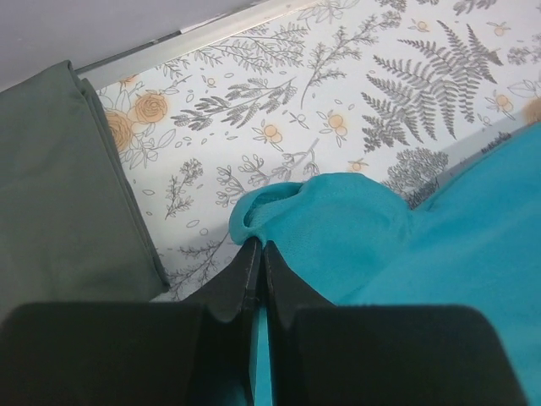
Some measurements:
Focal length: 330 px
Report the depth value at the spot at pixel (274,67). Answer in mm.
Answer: 290mm
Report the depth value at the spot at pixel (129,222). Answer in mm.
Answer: 255mm
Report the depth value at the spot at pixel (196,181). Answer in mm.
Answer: 276mm
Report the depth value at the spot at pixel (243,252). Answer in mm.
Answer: 123mm
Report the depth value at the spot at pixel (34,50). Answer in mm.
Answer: 252mm
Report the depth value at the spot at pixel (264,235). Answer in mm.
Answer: 152mm
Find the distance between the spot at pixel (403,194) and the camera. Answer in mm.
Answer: 283mm
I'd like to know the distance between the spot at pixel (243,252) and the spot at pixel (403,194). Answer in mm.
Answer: 207mm
